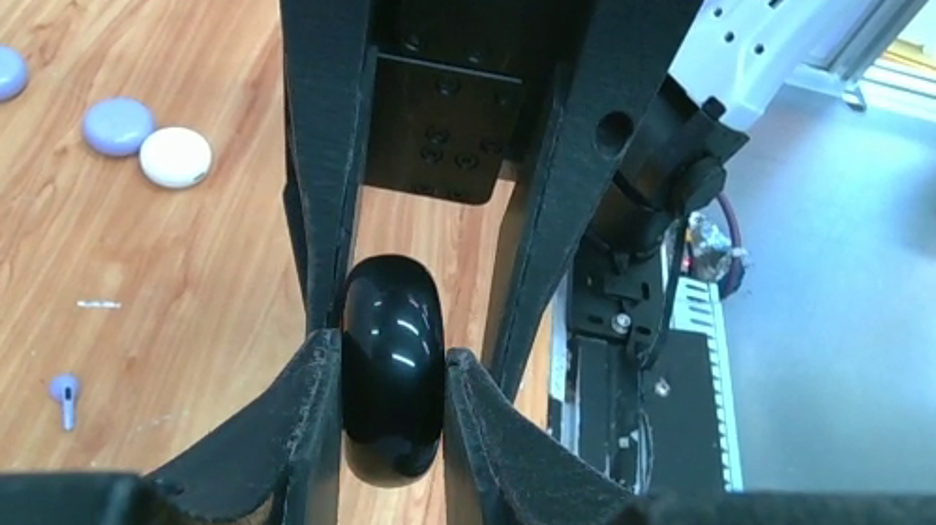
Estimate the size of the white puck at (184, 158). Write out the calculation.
True span ≈ 5.0 cm
Edges: (139, 158), (212, 158)
Apparent span = 212 - 139 = 73 px
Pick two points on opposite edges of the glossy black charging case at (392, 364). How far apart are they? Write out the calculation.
True span ≈ 4.6 cm
Edges: (392, 255), (392, 486)
Apparent span = 486 - 255 = 231 px
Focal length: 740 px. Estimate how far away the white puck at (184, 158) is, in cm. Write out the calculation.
Distance = focal length * true span / apparent span = 740 * 5.0 / 73 = 50.7 cm
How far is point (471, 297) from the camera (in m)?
0.513
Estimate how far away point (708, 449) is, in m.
0.470
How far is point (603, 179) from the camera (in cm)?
15.9
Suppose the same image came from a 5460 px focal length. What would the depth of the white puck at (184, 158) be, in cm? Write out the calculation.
Distance = focal length * true span / apparent span = 5460 * 5.0 / 73 = 374.0 cm
